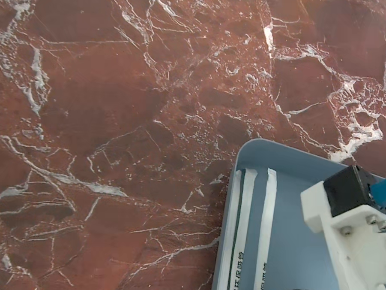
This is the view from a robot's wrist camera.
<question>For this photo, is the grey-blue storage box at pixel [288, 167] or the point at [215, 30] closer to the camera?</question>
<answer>Pretty sure it's the grey-blue storage box at pixel [288, 167].</answer>
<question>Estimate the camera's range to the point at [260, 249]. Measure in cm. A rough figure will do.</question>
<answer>Estimated at 26 centimetres.</answer>
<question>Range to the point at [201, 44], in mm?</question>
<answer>About 340 millimetres.</answer>
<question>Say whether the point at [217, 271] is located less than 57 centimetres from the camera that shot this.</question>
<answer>yes</answer>
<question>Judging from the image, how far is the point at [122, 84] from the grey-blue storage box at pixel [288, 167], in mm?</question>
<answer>~183 millimetres</answer>
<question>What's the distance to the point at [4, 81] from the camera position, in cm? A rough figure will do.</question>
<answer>Close to 28 centimetres.</answer>
